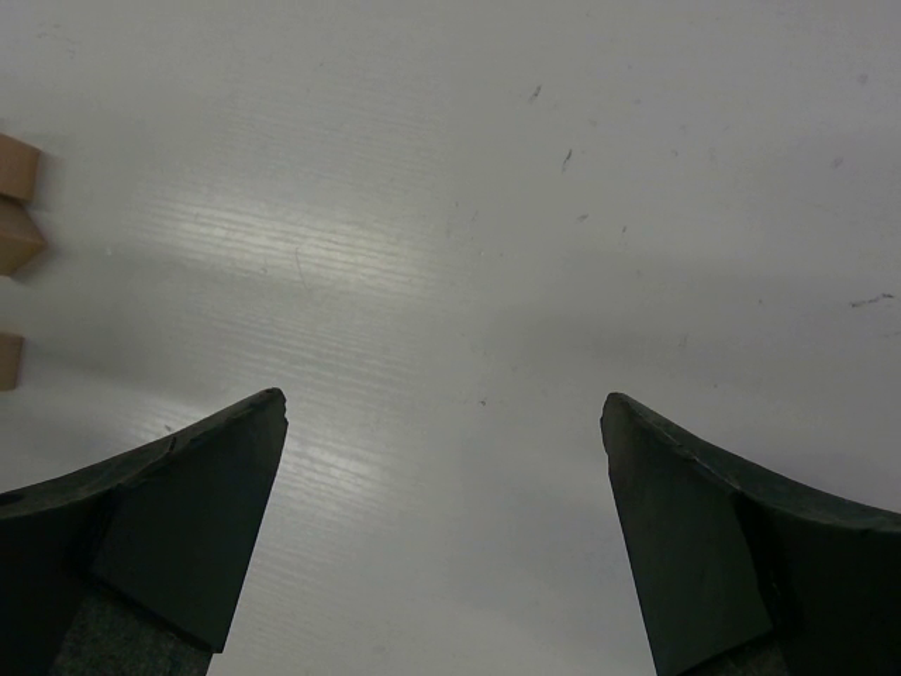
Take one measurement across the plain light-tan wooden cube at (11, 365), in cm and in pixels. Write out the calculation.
Physical span: about 3.0 cm
Opposite edges: (11, 334), (11, 389)
Span in the image = 389 - 334 = 55 px
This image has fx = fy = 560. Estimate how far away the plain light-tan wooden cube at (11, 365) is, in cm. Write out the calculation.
Depth = focal length * physical span / span in the image = 560 * 3.0 / 55 = 30.5 cm
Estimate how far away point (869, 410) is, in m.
0.240
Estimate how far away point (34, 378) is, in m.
0.293
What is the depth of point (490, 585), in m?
0.258
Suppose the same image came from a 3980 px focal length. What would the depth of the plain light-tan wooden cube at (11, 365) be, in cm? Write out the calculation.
Depth = focal length * physical span / span in the image = 3980 * 3.0 / 55 = 217.1 cm
